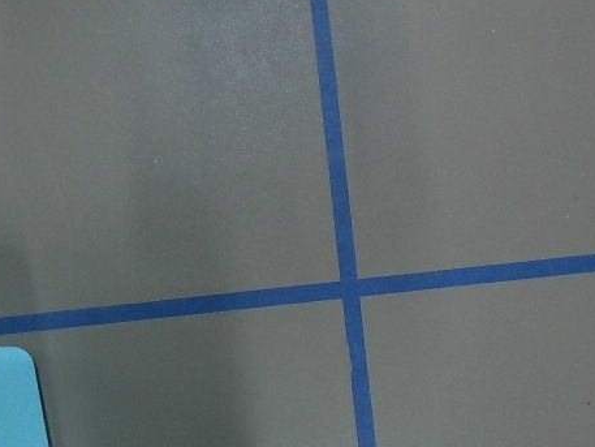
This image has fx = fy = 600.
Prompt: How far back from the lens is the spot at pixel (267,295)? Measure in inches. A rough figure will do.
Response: 13in.

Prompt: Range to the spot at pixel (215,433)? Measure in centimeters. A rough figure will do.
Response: Maybe 33cm.

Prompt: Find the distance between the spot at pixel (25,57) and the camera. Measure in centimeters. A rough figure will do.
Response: Maybe 35cm.

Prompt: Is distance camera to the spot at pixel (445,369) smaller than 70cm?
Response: yes

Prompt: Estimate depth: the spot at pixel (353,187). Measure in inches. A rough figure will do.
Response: Its depth is about 14in.

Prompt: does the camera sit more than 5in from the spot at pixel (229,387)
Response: yes

